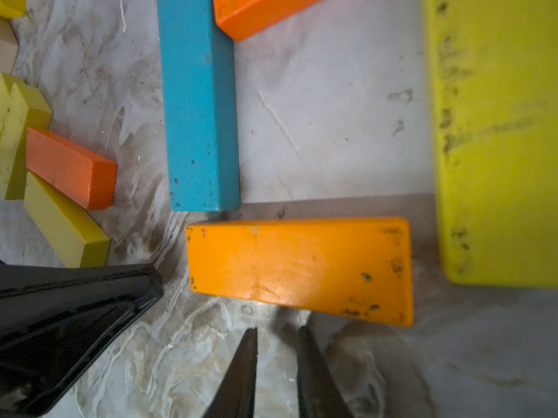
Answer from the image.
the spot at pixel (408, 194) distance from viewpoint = 7.6 centimetres.
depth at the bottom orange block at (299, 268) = 7.9 centimetres.
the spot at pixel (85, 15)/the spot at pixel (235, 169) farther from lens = The spot at pixel (85, 15).
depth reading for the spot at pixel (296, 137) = 9.1 centimetres.
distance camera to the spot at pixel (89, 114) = 15.5 centimetres.
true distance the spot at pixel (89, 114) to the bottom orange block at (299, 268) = 17.2 centimetres.
